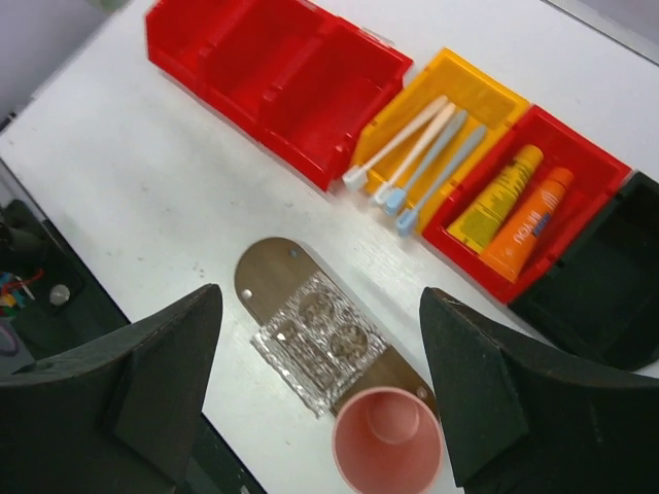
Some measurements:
**Should you shift left or right to be lined up with the yellow bin at 489,93? Answer in a sentence.**
In this image, the yellow bin at 489,93 sits on the gripper's right.

**If the end effector travels 380 millimetres straight along where it's pointed, does it stop short of the tray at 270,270? Yes or no?**
No.

**How much does the wrist need to advance for the fingertips to be even with the upright pink cup (mm)? Answer in a sentence.**
The approach-axis offset between the TCP and the upright pink cup is 29 millimetres.

**How much further along its pointing direction must the tool tip go to reach the level of the black bin at 597,279 (mm)? Answer in a sentence.**
The remaining forward travel before the fingers are even with the black bin at 597,279 is 181 millimetres.

**Is the fingertip distance to the small red bin at 592,154 shorter than 170 millimetres? Yes or no?**
No.

**Tell me whether the upright pink cup is left or right of the end effector. Answer in a sentence.**
From the hand's current position, the upright pink cup is to the right.

